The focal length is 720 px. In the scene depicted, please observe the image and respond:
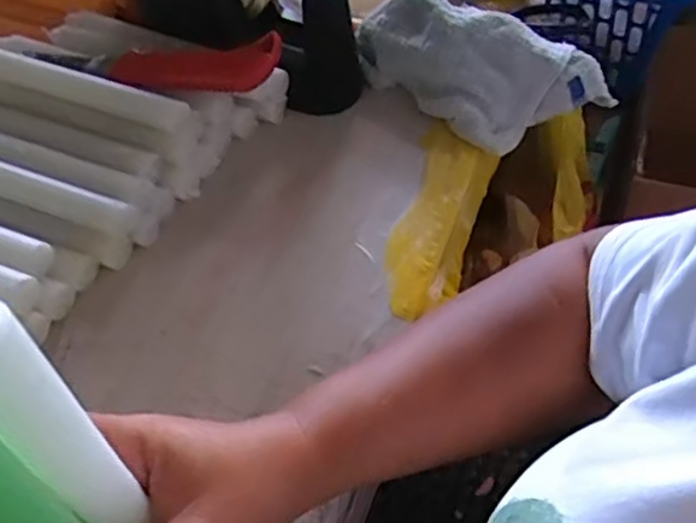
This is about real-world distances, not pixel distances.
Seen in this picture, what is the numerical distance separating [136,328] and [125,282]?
0.116ft

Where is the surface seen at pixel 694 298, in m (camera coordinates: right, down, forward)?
(0.130, 0.014, 0.265)

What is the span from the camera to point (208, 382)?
425 millimetres

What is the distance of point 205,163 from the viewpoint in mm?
512

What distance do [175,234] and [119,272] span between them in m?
0.043

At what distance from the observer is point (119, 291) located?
465 millimetres

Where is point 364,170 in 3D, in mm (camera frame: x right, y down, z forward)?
(12, -63, 500)

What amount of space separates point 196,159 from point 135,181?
0.048 m

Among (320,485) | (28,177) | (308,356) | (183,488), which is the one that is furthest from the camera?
(28,177)

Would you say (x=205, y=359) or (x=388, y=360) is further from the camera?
(x=205, y=359)

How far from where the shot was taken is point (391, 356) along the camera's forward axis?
350 mm

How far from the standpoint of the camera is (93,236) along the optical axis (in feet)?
1.526

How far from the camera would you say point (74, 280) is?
1.500 ft

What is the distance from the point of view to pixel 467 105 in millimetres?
525

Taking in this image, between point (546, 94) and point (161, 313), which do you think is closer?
point (161, 313)

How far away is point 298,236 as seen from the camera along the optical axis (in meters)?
0.483

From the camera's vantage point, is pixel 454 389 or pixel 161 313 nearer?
pixel 454 389

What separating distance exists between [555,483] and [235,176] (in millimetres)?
329

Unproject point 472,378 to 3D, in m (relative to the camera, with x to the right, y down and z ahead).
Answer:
(0.058, 0.055, 0.336)

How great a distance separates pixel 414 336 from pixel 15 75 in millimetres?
361

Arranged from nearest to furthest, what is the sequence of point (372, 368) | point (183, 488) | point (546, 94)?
1. point (183, 488)
2. point (372, 368)
3. point (546, 94)

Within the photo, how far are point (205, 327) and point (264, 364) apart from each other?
0.155 ft

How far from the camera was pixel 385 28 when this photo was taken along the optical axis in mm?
535
